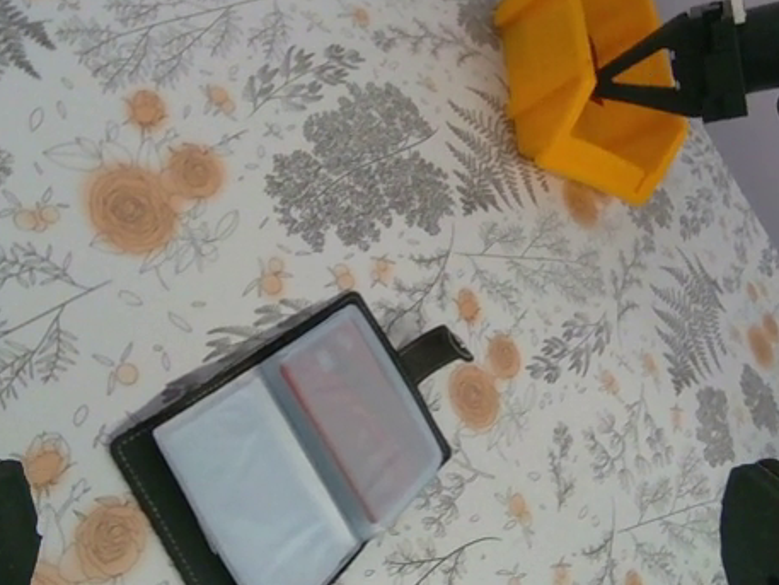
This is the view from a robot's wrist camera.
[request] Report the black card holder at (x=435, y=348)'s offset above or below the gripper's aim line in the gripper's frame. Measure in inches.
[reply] 6.1 inches down
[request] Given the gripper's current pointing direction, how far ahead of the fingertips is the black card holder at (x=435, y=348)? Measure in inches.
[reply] 10.6 inches
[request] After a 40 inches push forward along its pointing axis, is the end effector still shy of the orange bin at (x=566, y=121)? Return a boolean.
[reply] false
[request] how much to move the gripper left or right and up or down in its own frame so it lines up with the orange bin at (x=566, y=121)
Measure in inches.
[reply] 5.1 inches right / 2.8 inches down
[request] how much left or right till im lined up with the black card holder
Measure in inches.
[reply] 1.3 inches right
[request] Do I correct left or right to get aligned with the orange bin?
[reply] right
